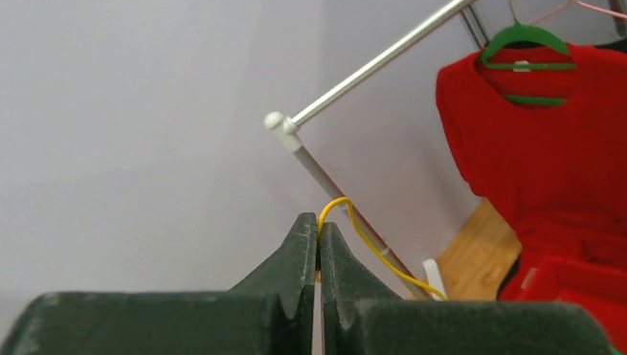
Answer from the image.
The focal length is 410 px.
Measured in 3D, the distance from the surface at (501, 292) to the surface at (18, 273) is 33 inches.
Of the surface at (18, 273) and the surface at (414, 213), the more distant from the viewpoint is the surface at (414, 213).
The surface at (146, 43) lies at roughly 26 inches from the camera.
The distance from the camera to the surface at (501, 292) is 31 inches.
